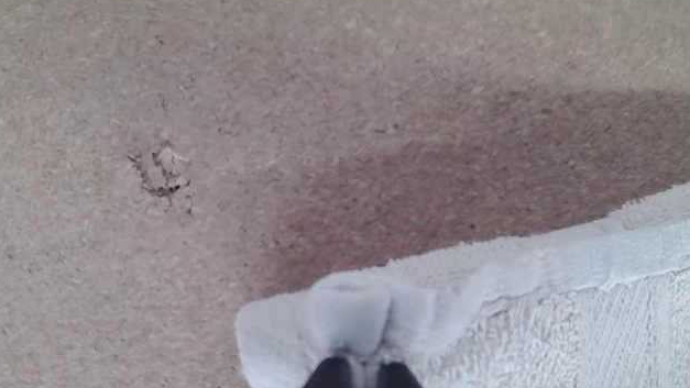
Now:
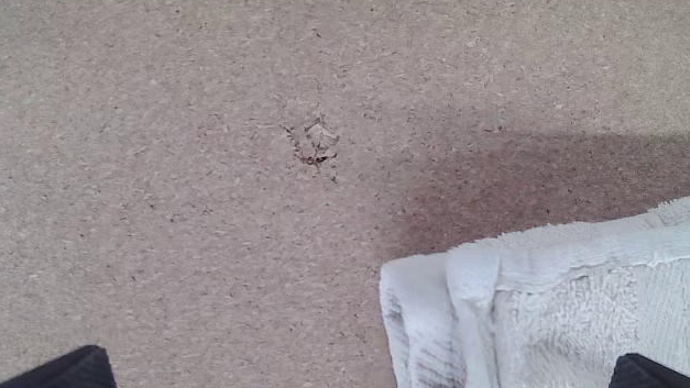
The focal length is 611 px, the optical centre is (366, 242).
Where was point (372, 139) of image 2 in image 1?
[230, 158]
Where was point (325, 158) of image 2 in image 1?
[177, 187]
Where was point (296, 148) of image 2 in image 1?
[144, 179]
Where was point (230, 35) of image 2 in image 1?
[70, 56]
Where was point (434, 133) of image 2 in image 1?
[307, 143]
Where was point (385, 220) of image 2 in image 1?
[255, 255]
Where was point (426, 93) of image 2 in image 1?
[294, 94]
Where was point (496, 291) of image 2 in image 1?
moved
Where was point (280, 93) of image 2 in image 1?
[121, 118]
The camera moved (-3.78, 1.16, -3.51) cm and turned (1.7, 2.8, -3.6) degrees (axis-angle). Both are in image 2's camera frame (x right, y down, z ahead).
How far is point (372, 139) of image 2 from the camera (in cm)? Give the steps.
In image 1: (230, 158)
Lens distortion: small
Corrected for the turn = (230, 158) rotated by (-1.7, -2.8, 3.6) degrees = (204, 166)
Disparity in x = 204 - 372 = -168 px
Pixels from centre = 204 - 366 = -162 px
Depth = (focal length · move right - pixels from centre · move ahead) / disparity = (611 · (-3.78) - (-162) · (-3.51)) / (-168) = (-2309.58 - 568.62) / (-168) = -2878.2 / (-168) = 17.1 cm
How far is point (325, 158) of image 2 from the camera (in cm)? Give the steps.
In image 1: (177, 187)
Lens distortion: too large to triangulate
Depth ≈ 16.7 cm
